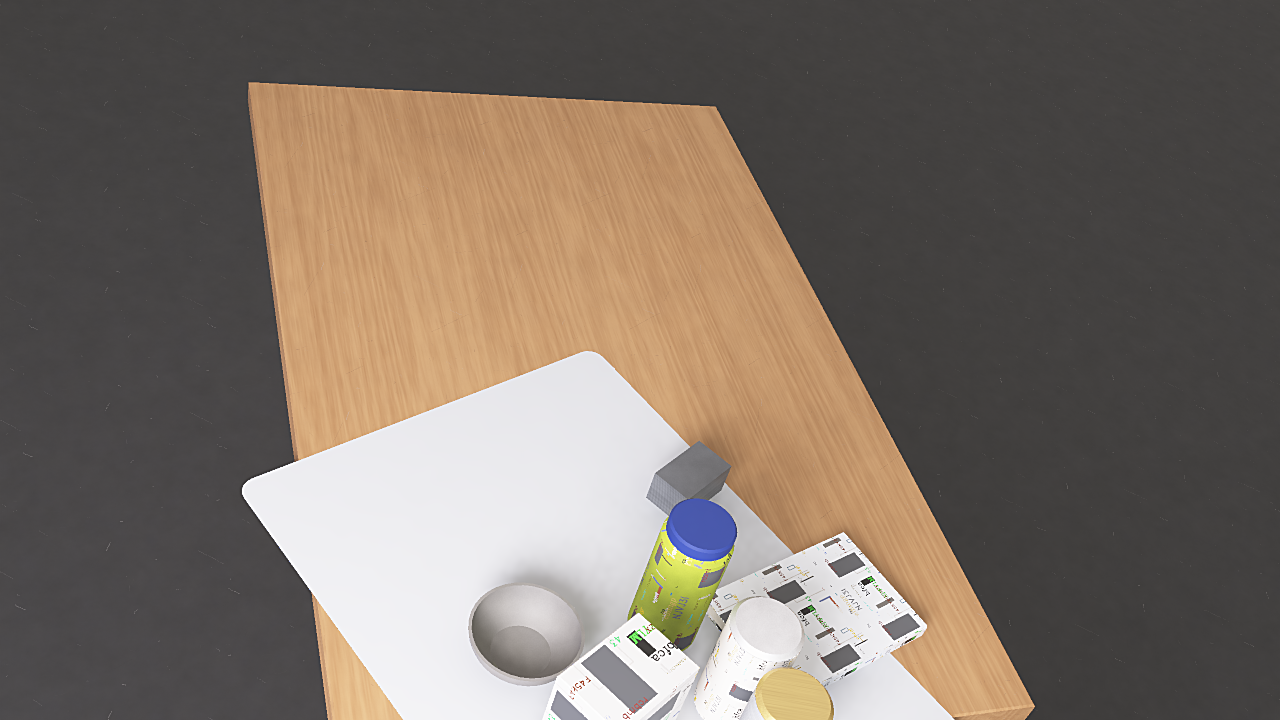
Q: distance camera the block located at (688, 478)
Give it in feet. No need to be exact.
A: 4
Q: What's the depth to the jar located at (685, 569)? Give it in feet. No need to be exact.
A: 4
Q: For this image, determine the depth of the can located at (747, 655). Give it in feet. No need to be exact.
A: 4
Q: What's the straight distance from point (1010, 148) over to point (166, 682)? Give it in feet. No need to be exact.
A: 9
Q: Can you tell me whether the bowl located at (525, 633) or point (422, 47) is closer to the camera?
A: bowl located at (525, 633)
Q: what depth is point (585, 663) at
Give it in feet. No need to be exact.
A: 3
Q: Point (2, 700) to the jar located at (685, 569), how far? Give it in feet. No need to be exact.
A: 4
